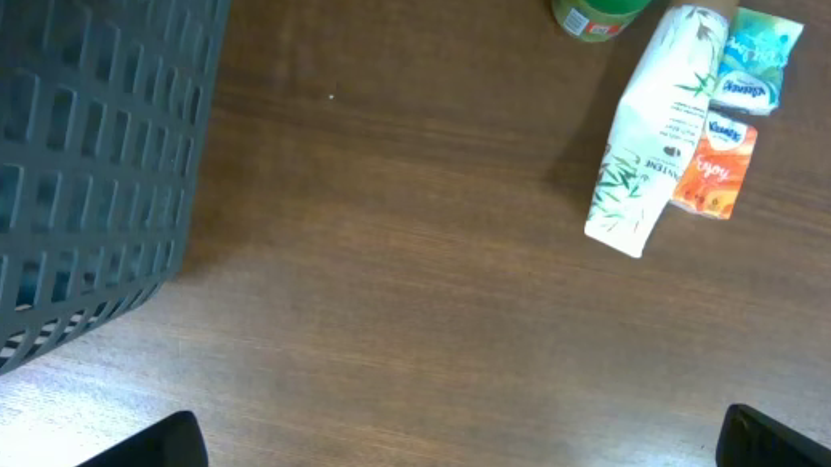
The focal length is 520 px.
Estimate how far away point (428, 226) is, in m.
0.420
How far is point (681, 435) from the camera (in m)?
0.437
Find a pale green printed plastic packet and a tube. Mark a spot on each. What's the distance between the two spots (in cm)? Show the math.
Pale green printed plastic packet: at (764, 34), depth ~ 38.9 cm
Tube: at (665, 99), depth ~ 37.9 cm
Gap across the image ~ 9.6 cm
Depth gap = 38.9 - 37.9 = 1.0 cm
Total distance = sqrt(gap across the image**2 + depth gap**2) = sqrt(9.6**2 + 1.0**2) = 9.7 cm
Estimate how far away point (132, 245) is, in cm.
31.9
